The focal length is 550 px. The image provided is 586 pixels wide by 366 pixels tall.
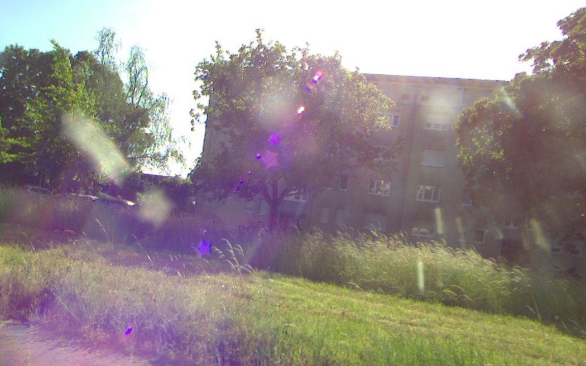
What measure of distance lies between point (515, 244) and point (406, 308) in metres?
35.1

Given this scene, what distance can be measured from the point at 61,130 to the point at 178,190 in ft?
81.0

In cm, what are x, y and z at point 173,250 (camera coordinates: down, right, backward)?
(172, -313, -1414)

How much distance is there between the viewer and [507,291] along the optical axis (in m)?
12.3

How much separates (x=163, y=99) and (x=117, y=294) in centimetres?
4443

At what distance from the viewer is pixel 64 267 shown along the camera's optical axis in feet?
26.6

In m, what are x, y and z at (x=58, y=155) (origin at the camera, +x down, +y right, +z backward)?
(-1.08, -9.38, -21.08)

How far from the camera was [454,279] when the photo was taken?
1292 cm

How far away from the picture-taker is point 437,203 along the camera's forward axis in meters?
43.9

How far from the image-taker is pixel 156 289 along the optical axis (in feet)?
24.5

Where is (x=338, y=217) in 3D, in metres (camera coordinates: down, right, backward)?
(2.69, 3.54, -45.24)

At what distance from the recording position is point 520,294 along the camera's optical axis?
503 inches

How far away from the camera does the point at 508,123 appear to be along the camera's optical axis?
22973 millimetres

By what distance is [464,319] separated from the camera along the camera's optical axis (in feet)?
34.0

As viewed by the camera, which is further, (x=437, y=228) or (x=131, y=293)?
(x=437, y=228)

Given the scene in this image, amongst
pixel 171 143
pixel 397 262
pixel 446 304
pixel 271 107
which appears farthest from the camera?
pixel 171 143

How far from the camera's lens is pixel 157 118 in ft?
147

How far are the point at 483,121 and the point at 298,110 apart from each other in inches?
436

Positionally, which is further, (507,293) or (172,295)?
(507,293)

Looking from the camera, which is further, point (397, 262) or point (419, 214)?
point (419, 214)

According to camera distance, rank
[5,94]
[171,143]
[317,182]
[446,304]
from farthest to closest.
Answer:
1. [5,94]
2. [171,143]
3. [317,182]
4. [446,304]

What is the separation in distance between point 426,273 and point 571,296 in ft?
9.37

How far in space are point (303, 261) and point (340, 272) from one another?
3.05 ft
